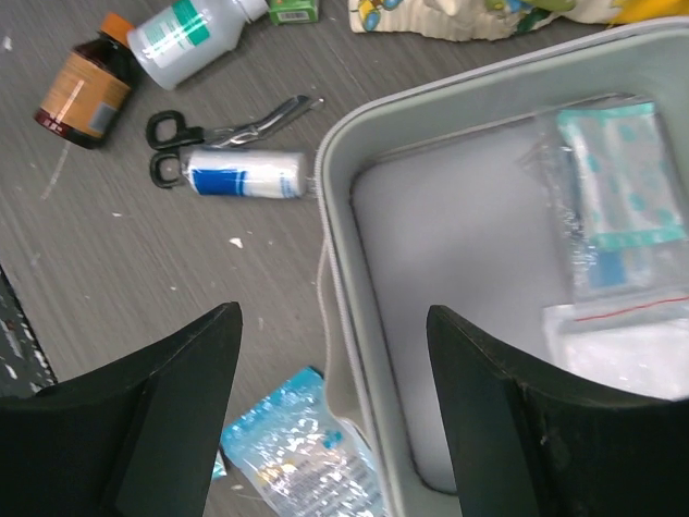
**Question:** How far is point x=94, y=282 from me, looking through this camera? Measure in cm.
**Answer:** About 34.4 centimeters

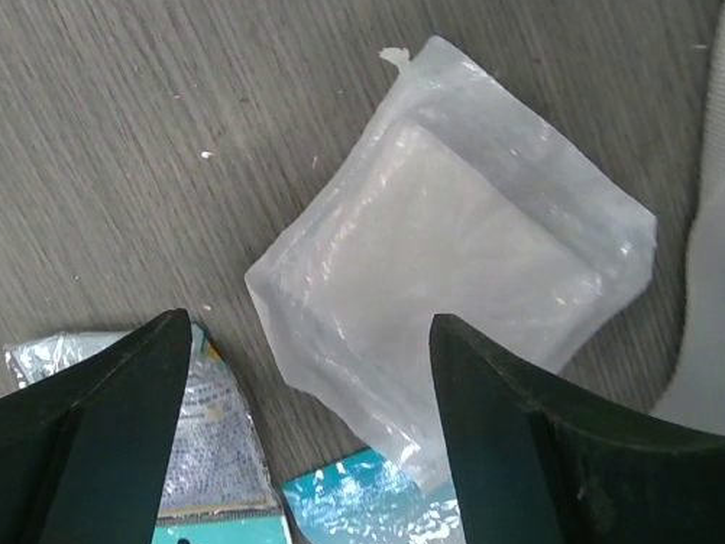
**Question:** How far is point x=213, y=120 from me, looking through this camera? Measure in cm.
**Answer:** About 16.6 centimeters

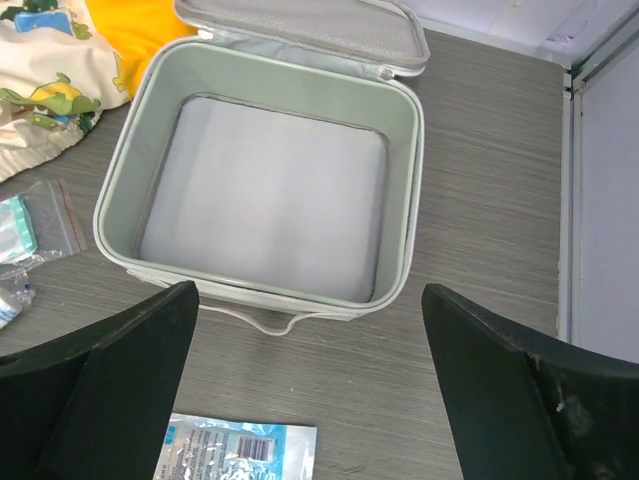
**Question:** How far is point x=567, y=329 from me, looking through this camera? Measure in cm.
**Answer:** About 41.6 centimeters

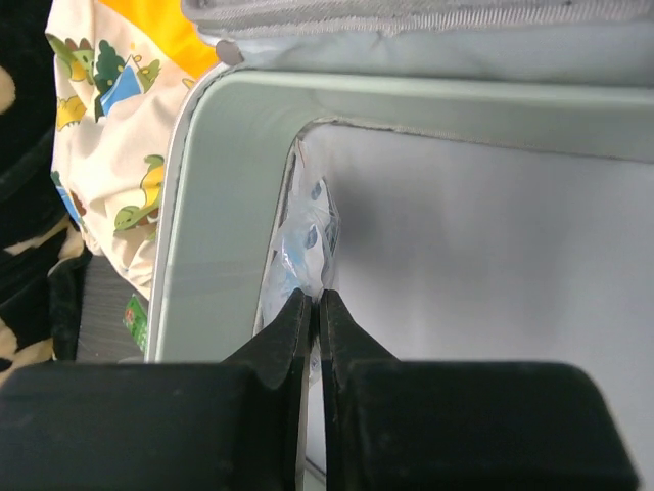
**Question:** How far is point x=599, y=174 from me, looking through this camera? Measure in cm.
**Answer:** About 14.8 centimeters

